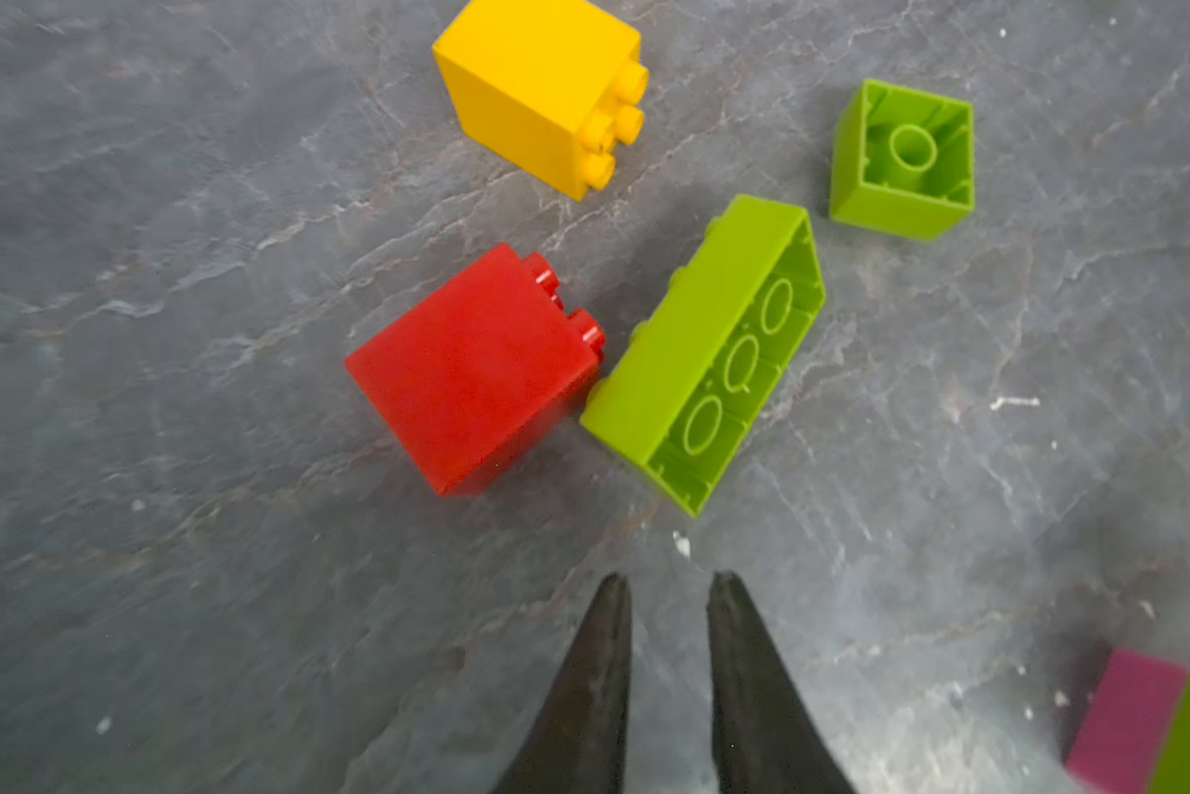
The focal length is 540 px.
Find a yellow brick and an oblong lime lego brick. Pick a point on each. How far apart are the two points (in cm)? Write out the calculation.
Yellow brick: pixel (541, 70), depth: about 12.7 cm
Oblong lime lego brick: pixel (675, 407), depth: about 10.5 cm
Difference in the image plane: about 7.8 cm
Depth difference = 12.7 - 10.5 = 2.2 cm
Distance = sqrt(difference in the image plane^2 + depth difference^2) = sqrt(7.8^2 + 2.2^2) = 8.1 cm
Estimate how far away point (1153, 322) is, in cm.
16.5
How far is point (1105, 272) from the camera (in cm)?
16.8
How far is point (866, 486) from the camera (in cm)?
14.1
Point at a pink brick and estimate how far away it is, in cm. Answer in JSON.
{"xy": [1113, 758], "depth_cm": 12.1}
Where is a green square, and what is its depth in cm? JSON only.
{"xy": [905, 190], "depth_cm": 14.8}
